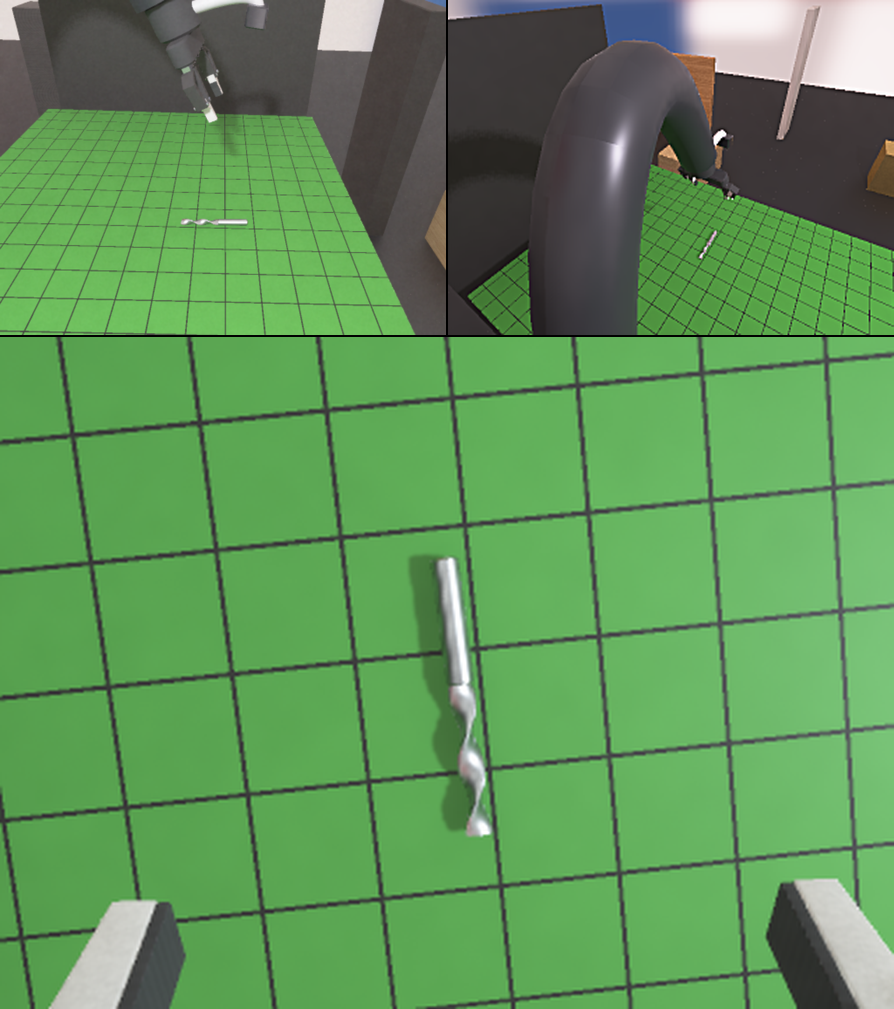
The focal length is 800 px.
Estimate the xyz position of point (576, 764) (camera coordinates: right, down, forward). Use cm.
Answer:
(4.8, 3.4, 29.6)

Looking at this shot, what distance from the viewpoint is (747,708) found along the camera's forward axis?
0.29m

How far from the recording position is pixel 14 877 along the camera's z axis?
0.30 m

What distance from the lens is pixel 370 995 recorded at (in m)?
0.30

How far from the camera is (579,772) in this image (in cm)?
29.7

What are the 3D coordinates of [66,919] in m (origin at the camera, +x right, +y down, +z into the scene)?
(-0.141, 0.091, 0.300)

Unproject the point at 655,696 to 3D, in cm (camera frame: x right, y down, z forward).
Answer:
(7.7, 0.9, 29.4)

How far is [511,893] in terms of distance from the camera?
0.988 ft

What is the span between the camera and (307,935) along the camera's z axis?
0.990ft

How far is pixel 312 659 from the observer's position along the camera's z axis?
0.953 ft

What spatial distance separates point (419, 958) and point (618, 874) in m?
0.08

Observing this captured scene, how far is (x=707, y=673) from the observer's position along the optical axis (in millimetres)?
293

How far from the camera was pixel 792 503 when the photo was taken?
287 millimetres
